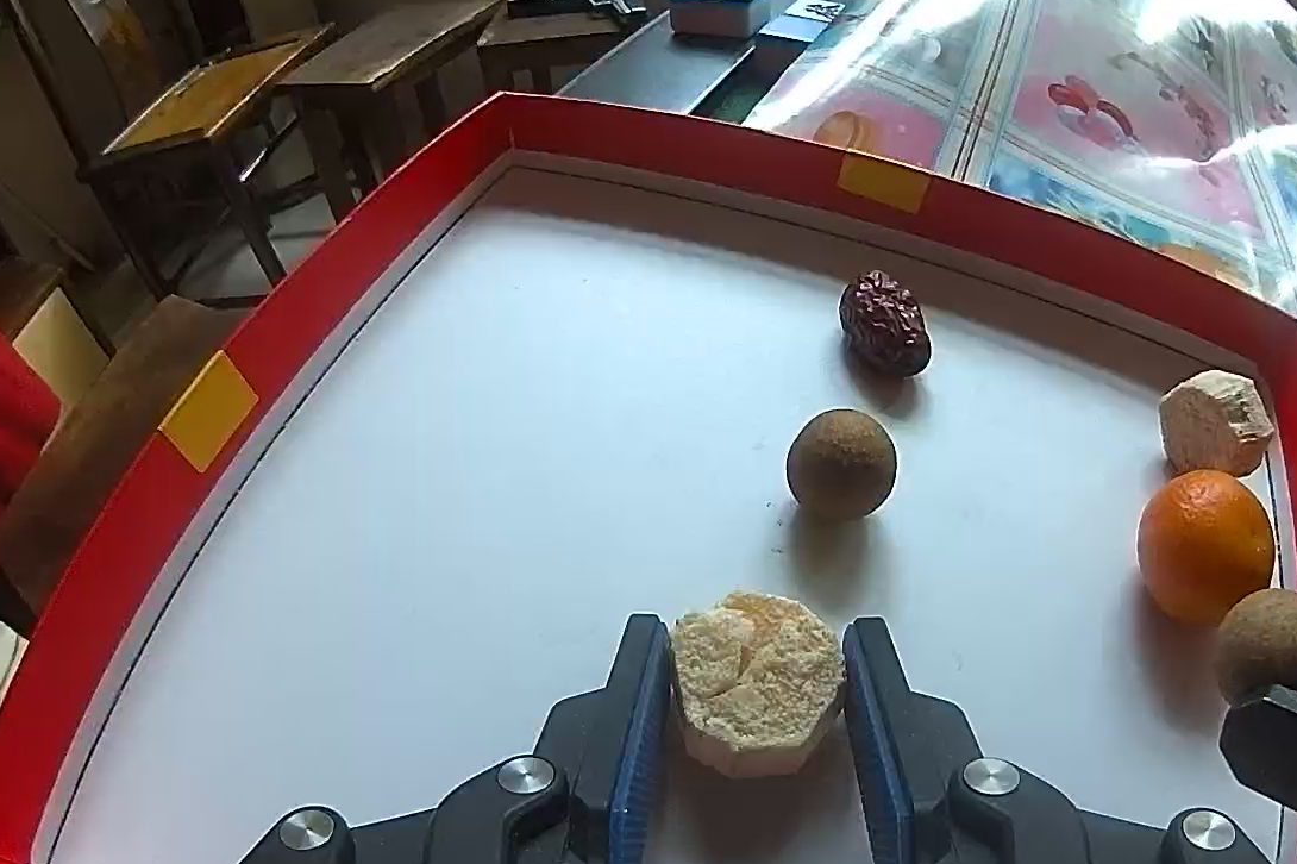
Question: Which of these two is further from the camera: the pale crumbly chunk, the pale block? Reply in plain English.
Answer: Comparing how far the pale crumbly chunk and the pale block are from the camera, the farther is the pale block.

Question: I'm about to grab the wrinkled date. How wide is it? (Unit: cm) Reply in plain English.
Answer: In reality, the wrinkled date is 2.0cm wide.

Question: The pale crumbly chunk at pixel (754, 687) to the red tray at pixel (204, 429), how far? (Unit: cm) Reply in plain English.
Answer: The red tray lies at a distance from the pale crumbly chunk of about 13.7cm.

